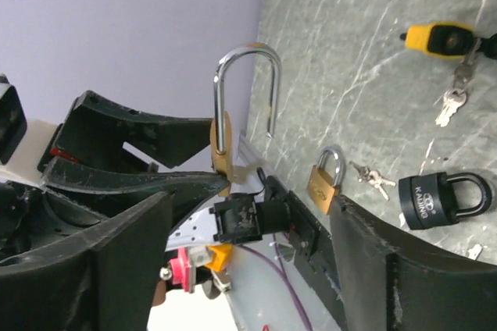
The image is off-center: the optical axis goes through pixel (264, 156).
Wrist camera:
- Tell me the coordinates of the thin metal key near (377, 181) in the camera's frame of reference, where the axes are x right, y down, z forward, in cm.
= (14.5, 3.2, 43.7)
